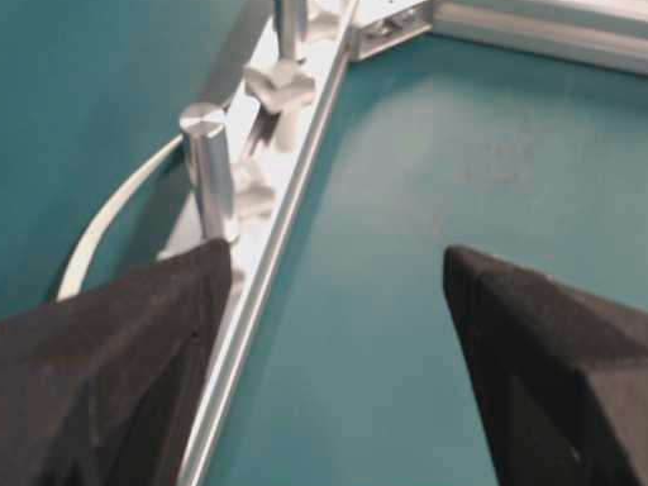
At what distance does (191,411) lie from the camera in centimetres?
13.6

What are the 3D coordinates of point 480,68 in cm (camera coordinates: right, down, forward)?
(6.5, -7.2, 33.1)

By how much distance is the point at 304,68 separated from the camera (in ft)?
0.94

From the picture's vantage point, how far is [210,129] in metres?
0.20

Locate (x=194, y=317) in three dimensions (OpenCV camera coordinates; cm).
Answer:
(-2.1, 1.2, 13.3)

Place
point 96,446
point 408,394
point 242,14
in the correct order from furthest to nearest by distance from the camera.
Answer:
point 242,14
point 408,394
point 96,446

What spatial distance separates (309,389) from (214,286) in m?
0.11

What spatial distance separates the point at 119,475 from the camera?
0.391ft

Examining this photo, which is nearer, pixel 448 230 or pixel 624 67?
pixel 448 230

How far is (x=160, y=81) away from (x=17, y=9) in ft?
0.26

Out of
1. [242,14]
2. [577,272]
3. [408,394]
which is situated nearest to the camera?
[408,394]

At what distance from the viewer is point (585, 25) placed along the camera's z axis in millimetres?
322

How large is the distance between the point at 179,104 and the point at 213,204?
4.01 inches

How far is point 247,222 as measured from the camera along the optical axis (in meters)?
0.25

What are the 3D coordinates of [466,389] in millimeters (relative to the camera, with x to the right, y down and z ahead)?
(45, 46, 253)

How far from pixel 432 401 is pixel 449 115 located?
0.396ft

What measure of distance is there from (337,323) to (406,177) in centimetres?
6.7

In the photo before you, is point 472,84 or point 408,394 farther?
point 472,84

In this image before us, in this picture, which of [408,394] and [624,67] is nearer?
[408,394]

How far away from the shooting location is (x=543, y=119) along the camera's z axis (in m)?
0.32

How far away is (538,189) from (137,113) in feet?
0.51

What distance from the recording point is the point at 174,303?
11.9 cm

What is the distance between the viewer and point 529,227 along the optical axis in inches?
11.34
